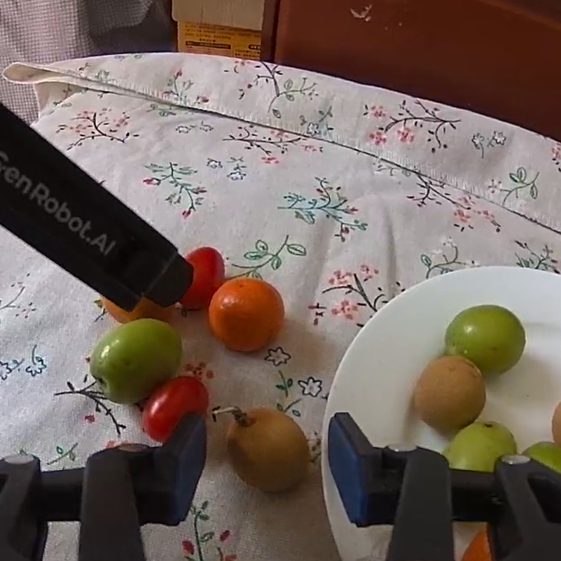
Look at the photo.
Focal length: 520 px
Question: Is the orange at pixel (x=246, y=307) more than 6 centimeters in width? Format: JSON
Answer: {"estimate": false}

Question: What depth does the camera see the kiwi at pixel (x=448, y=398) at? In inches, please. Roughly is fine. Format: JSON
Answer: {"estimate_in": 7}

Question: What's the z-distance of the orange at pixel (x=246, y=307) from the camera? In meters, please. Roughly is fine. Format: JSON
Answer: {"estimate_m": 0.20}

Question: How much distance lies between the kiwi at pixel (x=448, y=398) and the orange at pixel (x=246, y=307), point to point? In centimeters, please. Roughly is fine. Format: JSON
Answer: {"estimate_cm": 8}

